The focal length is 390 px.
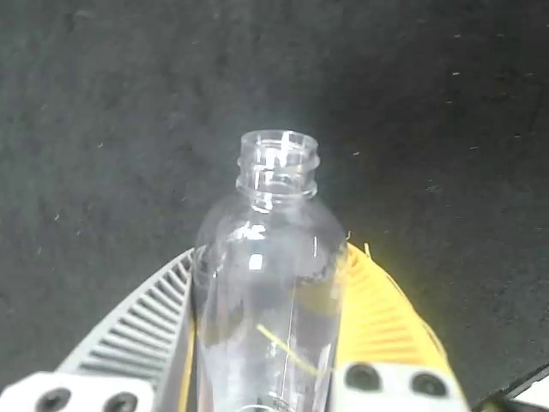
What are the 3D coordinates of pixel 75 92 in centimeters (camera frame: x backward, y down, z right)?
(-16.0, -4.4, -7.7)

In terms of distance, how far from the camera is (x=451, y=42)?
14.1cm

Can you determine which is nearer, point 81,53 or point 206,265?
point 206,265

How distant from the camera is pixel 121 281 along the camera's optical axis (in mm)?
193

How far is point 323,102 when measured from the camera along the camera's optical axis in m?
0.153

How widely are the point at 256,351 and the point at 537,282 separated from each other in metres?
0.143

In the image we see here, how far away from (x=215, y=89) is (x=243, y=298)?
0.089m

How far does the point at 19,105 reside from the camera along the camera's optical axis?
0.164 metres

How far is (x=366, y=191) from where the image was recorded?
16.5 cm

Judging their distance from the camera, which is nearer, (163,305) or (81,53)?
(163,305)

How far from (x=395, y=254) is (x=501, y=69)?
0.083 meters

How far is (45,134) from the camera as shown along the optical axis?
0.168 meters

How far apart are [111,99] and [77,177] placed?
0.040m

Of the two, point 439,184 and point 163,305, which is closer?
point 163,305

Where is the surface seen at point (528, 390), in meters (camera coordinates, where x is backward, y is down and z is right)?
(-0.196, 0.096, 0.134)

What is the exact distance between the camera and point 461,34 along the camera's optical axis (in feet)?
0.459

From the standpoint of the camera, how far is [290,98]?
154 mm

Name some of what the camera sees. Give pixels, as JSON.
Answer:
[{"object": "open bottle", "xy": [275, 171]}]
